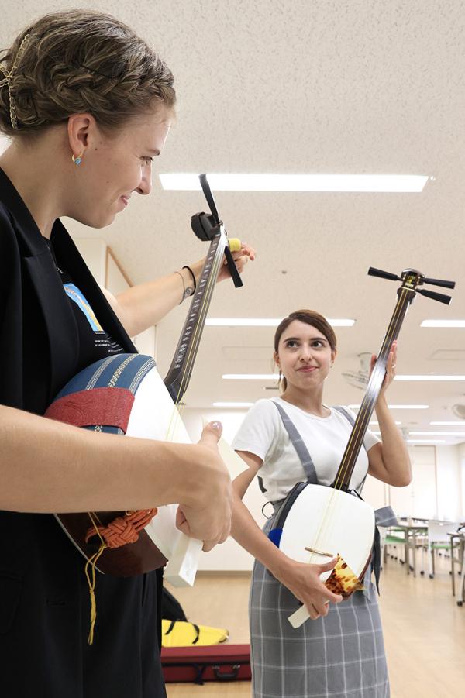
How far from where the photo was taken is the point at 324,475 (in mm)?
1625

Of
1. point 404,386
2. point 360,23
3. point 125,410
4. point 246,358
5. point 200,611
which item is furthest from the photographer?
point 404,386

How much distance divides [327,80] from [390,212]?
1606mm

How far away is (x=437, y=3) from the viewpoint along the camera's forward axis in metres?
2.51

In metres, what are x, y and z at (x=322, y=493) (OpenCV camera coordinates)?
(0.22, 0.36, 1.54)

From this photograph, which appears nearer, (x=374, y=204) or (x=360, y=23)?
(x=360, y=23)

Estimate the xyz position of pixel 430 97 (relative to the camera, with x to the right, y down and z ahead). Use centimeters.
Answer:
(101, -129, 315)

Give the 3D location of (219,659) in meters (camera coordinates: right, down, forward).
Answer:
(-0.09, 2.12, 4.19)

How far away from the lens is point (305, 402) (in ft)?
5.92

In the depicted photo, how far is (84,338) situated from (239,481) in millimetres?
906

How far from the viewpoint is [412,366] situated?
30.1 feet

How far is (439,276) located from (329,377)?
440cm

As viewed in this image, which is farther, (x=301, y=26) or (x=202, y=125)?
(x=202, y=125)

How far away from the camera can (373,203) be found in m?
4.29

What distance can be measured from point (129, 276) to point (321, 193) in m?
2.46

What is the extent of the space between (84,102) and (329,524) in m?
1.17

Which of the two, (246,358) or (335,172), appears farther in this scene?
(246,358)

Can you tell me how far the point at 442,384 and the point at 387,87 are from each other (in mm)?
8091

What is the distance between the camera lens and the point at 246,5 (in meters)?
2.54

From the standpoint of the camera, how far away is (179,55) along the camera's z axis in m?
2.87

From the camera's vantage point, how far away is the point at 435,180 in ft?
13.1

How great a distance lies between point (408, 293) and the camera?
6.93ft

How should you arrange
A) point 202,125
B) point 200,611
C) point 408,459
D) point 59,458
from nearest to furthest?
1. point 59,458
2. point 408,459
3. point 202,125
4. point 200,611
